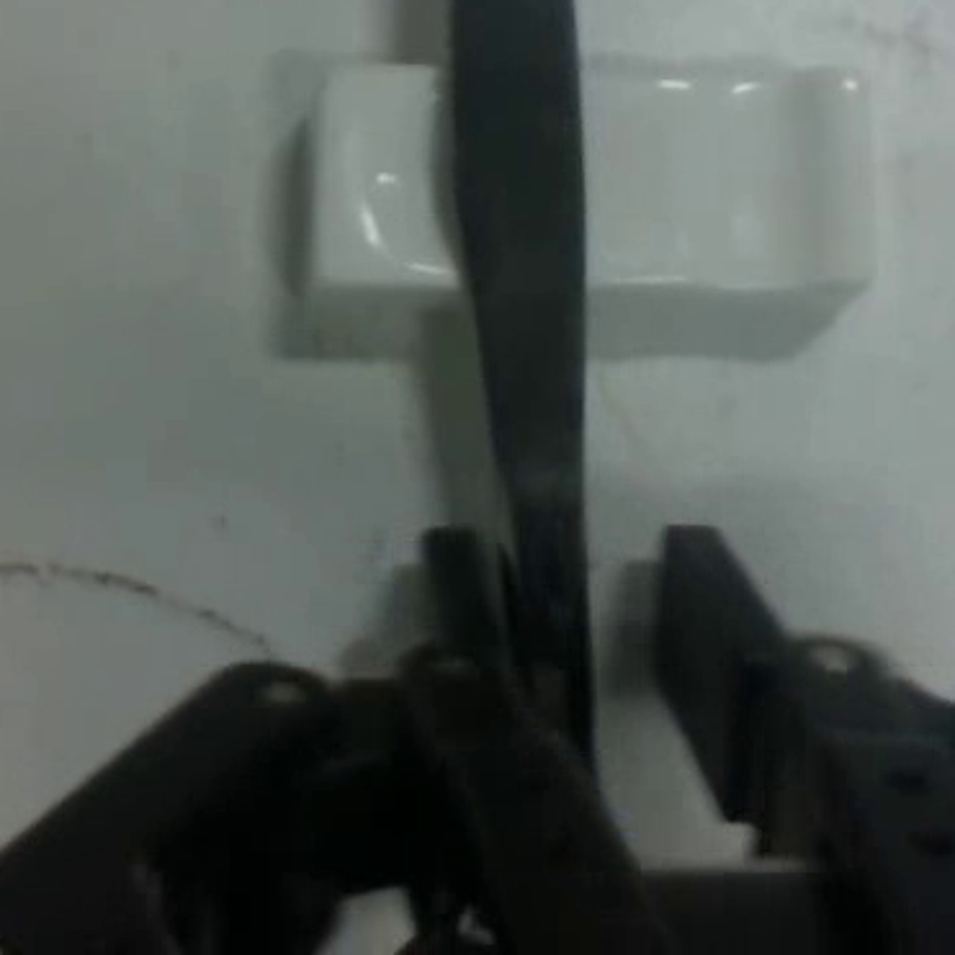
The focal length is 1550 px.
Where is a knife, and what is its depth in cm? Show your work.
Pixel: (518, 184)
Edge pixels: (458, 243), (584, 239)
Apparent span = √((584 − 458)² + (243 − 239)²) = 126 px
Physical span ≈ 1.6 cm
Distance = focal length × physical span ÷ apparent span = 1550 × 1.6 ÷ 126 = 19.7 cm
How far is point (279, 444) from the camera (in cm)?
21.0
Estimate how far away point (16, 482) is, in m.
0.21
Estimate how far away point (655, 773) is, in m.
0.20
